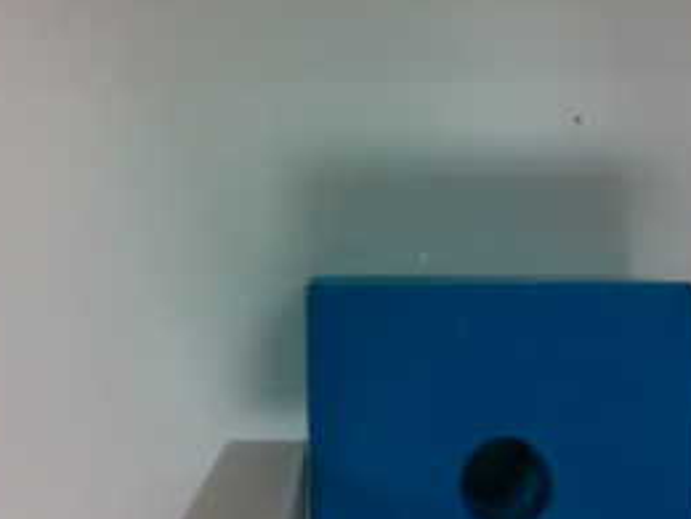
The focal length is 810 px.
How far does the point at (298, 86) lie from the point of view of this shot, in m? 0.170m.
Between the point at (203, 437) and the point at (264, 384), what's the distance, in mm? 17mm.
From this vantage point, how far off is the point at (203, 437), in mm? 171mm.
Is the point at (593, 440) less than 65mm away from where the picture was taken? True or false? False.
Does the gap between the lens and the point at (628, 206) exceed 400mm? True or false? False.
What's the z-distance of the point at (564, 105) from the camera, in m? 0.172m.
